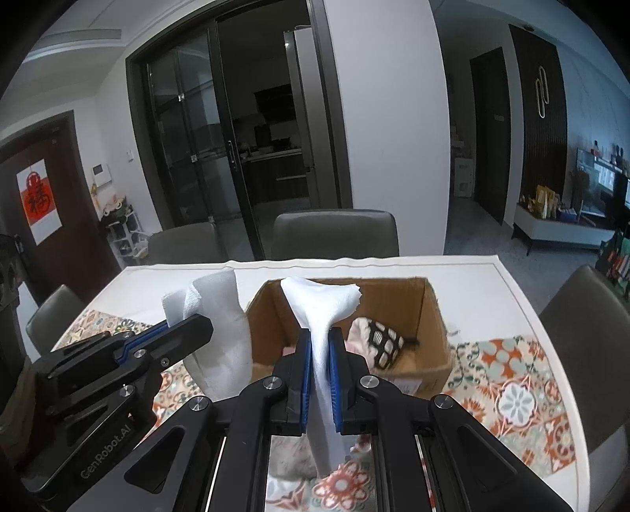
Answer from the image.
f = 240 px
Compute the depth of the black-and-white patterned soft pouch @ (x=384, y=342) in camera coordinates.
1: 2.2 ft
2: 0.5 ft
3: 1.1 ft
3
depth of the cardboard box @ (x=428, y=315)
1: 1.3 ft
2: 0.9 ft
3: 0.6 ft
4: 1.9 ft
2
Compute the depth of the spot at pixel (x=414, y=227) in camera coordinates.
1: 4.6 ft
2: 2.1 ft
1
Give me the range from the camera to the spot at pixel (x=176, y=126).
1: 9.1 ft
2: 4.3 ft
2
Work out how far the spot at pixel (x=168, y=177) is from the camera's viewpoint.
1: 5.1 ft
2: 2.6 ft
1
For the log: distance between the cardboard box @ (x=428, y=315) and the spot at pixel (x=176, y=126)?
1: 2.9 ft
2: 13.7 ft
3: 6.3 ft
3
